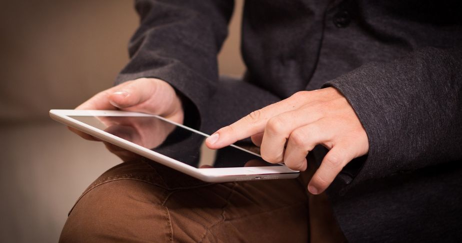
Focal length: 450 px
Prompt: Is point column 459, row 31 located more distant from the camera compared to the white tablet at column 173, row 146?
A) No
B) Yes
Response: B

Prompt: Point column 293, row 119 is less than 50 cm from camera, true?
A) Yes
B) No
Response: A

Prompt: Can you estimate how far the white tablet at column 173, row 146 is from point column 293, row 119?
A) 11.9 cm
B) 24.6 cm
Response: A

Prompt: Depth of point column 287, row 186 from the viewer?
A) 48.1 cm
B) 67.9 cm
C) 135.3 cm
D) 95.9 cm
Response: A

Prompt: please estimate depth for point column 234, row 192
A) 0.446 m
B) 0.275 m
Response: A

